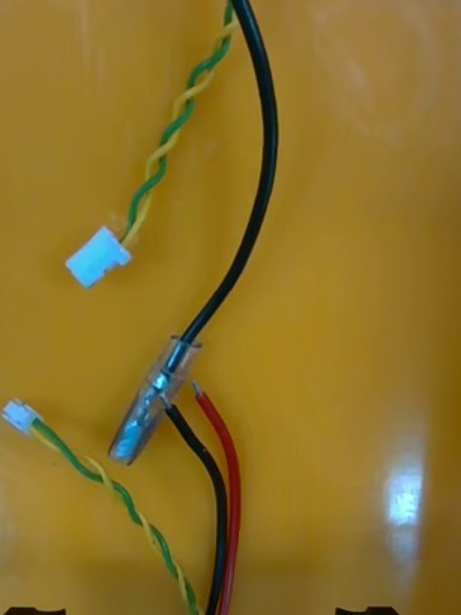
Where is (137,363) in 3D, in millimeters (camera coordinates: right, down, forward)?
(-15, 9, 96)

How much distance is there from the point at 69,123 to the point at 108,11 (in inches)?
0.61

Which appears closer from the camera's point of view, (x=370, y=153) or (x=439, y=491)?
(x=370, y=153)

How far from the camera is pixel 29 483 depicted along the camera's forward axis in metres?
0.102

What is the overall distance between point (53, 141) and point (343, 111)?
0.135 feet

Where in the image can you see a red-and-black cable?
(224, 503)

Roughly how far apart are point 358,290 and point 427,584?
0.064 metres

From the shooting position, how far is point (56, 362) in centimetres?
9.5

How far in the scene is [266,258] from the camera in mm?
92

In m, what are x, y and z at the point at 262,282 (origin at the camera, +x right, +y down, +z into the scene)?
(0.005, -0.004, 0.093)

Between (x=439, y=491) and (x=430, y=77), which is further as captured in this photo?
(x=439, y=491)

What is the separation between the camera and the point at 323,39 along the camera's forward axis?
0.271ft

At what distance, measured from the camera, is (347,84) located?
0.085 metres

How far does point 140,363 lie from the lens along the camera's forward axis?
0.315 ft

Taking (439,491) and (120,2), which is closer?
(120,2)

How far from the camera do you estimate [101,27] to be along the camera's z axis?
8.0 cm

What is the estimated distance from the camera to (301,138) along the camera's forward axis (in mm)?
87

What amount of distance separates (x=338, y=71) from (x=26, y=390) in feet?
0.224
